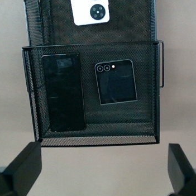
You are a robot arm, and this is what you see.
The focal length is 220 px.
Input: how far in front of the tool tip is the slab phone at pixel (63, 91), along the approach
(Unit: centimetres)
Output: ~26 cm.
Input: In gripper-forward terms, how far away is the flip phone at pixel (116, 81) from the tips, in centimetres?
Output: ~25 cm.
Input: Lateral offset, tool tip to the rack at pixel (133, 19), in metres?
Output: Right by 0.05 m.
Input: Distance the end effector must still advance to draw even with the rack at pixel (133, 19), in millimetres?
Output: ~377 mm.
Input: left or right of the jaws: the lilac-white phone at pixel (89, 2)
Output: Left.
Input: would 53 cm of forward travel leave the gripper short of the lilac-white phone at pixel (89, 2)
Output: Nope.
